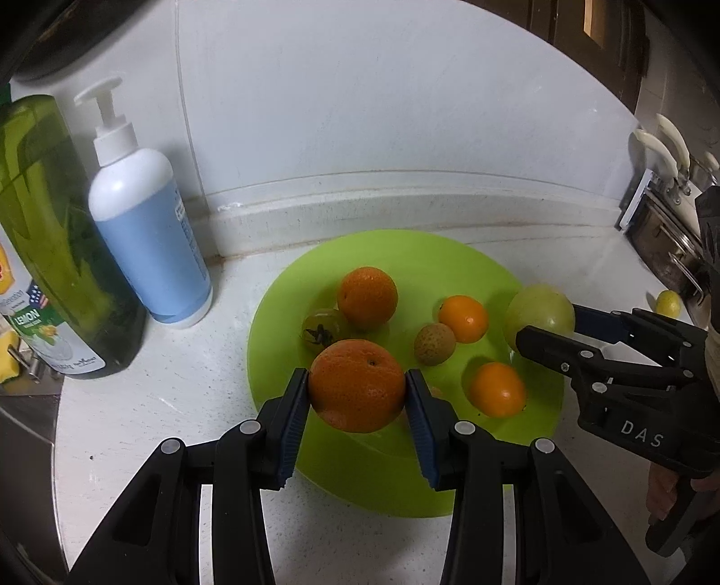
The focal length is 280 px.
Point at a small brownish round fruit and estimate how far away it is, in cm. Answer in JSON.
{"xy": [434, 344], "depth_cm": 16.2}
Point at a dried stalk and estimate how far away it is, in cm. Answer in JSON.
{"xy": [322, 329], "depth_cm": 16.1}
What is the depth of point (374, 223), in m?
0.26
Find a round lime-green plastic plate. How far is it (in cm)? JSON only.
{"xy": [405, 486], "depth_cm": 11.8}
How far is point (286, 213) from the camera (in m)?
0.23
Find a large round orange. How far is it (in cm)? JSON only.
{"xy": [358, 385], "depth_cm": 10.0}
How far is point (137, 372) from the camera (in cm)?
16.0
